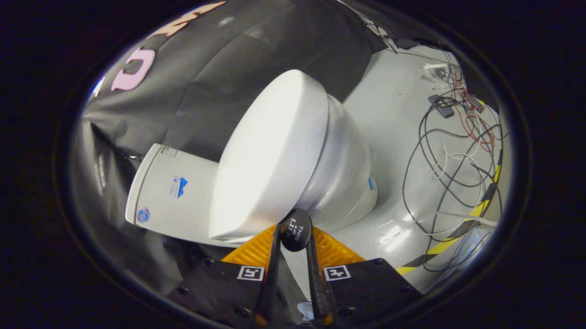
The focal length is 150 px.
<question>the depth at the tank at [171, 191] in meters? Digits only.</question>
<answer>0.258</answer>
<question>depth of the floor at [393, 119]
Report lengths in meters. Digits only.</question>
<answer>0.407</answer>
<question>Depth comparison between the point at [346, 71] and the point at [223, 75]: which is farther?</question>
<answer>point at [346, 71]</answer>
